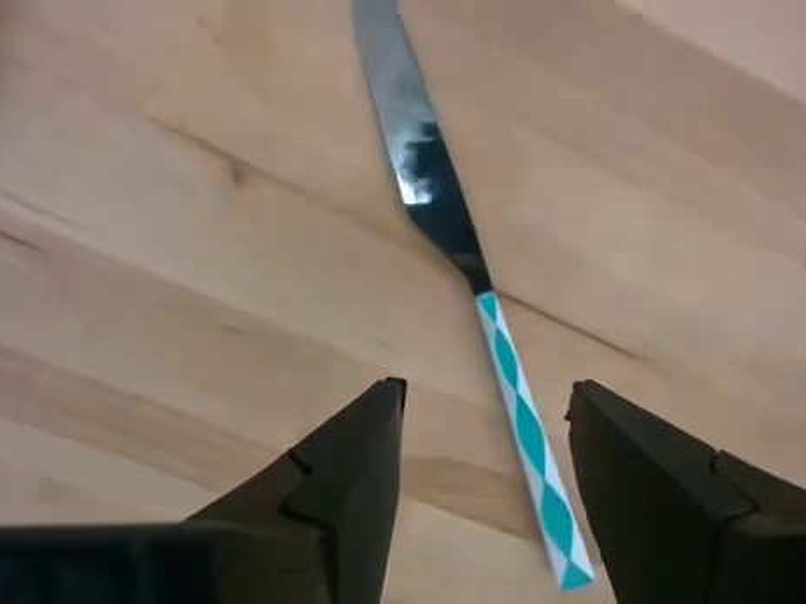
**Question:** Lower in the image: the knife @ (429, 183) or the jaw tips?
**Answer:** the jaw tips

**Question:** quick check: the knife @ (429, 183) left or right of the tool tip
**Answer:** left

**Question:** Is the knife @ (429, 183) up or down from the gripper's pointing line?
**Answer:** up

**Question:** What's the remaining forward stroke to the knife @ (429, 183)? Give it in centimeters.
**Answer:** 8.9 cm

